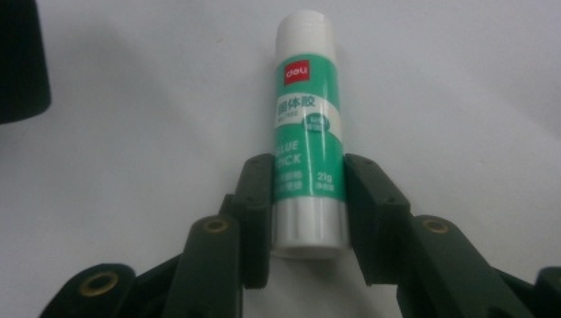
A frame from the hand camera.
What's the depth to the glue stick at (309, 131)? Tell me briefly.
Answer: Around 3.2 inches.
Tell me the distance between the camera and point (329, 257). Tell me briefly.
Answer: 3.2 inches or so.
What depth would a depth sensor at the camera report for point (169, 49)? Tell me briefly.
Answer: Close to 5.8 inches.
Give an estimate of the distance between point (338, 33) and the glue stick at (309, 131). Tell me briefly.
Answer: Around 3.7 inches, point to point.
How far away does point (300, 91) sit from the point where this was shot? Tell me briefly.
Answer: About 3.5 inches.
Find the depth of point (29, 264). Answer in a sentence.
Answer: I'd say 4.1 inches.
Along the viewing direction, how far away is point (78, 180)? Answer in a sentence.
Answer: Point (78, 180) sits about 4.6 inches away.
